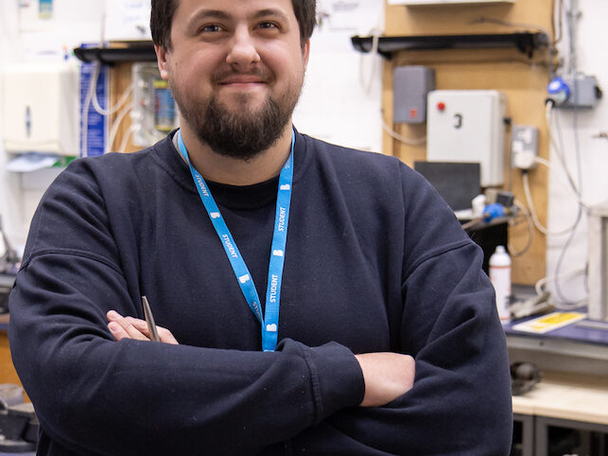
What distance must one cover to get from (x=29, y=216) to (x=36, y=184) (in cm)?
15

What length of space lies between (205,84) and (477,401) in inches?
20.5

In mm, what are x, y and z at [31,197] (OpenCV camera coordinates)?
(-1258, -142, 4756)

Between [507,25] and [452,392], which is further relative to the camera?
[507,25]

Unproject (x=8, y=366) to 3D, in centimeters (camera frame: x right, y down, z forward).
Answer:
(-118, 55, 411)

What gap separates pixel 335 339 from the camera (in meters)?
1.31

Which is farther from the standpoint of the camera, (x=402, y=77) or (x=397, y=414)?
(x=402, y=77)

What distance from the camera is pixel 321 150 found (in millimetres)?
1448

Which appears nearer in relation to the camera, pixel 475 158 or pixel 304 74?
pixel 304 74

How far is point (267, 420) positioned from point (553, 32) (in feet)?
9.13

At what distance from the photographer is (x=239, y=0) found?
4.34ft

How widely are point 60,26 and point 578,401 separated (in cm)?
280

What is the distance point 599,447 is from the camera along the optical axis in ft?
11.8

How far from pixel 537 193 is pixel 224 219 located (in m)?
2.55

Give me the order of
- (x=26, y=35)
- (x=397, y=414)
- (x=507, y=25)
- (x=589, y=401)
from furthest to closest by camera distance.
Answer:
(x=26, y=35) > (x=507, y=25) > (x=589, y=401) > (x=397, y=414)

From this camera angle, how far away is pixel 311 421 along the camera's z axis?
120cm

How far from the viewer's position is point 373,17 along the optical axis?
3.99 m

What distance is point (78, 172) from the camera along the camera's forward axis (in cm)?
139

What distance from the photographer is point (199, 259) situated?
4.31ft

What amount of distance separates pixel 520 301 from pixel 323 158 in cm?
233

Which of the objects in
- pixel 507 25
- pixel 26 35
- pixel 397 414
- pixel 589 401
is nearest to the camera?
pixel 397 414

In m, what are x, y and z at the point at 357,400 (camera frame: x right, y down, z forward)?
(0.06, 0.20, 1.24)

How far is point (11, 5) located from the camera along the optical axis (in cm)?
468
